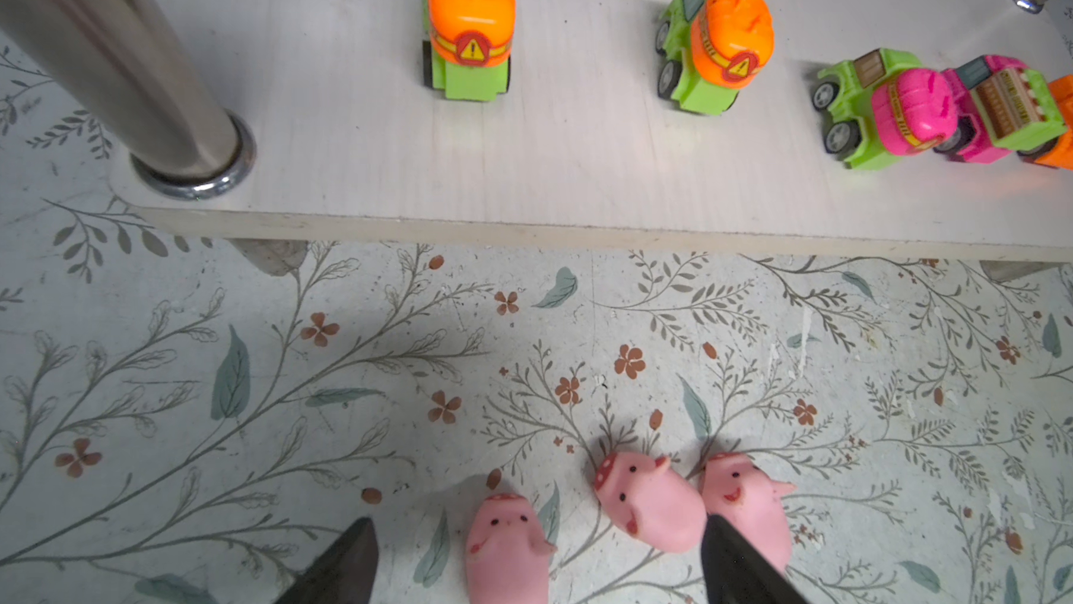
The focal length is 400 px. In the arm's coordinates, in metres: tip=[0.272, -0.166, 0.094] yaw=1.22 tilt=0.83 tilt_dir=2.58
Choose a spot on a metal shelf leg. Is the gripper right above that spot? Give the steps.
Metal shelf leg: pixel (123, 78)
Spot straight below the gripper: (499, 513)
Offset right in the image ≈ -0.095 m
Offset up in the image ≈ 0.090 m
Image right, in the arm's axes = (cos(yaw), sin(yaw)) = (cos(1.22), sin(1.22)) = (0.344, 0.939)
Image up, in the arm's axes = (-sin(yaw), cos(yaw)) = (-0.939, 0.344)
Move = offset right × image right + offset up × image up = -0.095 × (0.344, 0.939) + 0.090 × (-0.939, 0.344) = (-0.117, -0.058) m
New position = tip + move = (0.272, -0.166) + (-0.117, -0.058) = (0.155, -0.224) m
Distance to move = √((-0.117)² + (-0.058)²) = 0.131 m
Lined up (within 0.02 m)? 0.131 ≥ 0.02, so no
